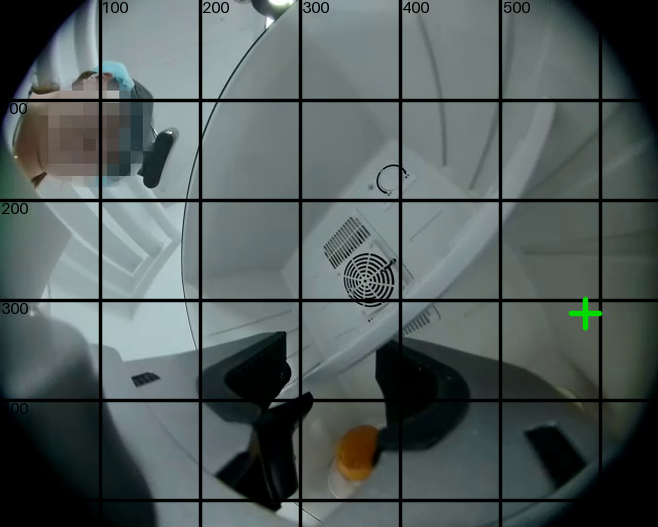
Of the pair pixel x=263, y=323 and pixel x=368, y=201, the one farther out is pixel x=263, y=323.
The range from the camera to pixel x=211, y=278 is 24.0 centimetres.
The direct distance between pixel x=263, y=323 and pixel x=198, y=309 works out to 11.4 centimetres.
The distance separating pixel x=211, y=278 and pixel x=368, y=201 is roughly 29.8 centimetres.
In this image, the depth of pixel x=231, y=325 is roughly 22.3 centimetres.
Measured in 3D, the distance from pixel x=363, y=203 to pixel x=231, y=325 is 28.9 centimetres.
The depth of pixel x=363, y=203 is 22.2 centimetres.
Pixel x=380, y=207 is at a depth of 21.5 centimetres.
